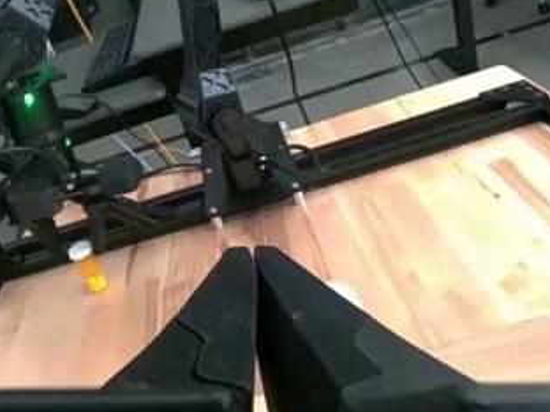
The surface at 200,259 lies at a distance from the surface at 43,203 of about twenty centimetres.
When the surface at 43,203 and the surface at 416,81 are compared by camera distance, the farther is the surface at 416,81.
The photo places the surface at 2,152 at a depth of fifty-two centimetres.
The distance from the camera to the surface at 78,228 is seventy-four centimetres.
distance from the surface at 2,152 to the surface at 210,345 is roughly fifty-three centimetres
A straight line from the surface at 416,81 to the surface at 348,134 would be two hundred seventeen centimetres long.
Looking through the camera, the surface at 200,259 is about sixty-seven centimetres away.
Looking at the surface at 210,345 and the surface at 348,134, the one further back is the surface at 348,134.
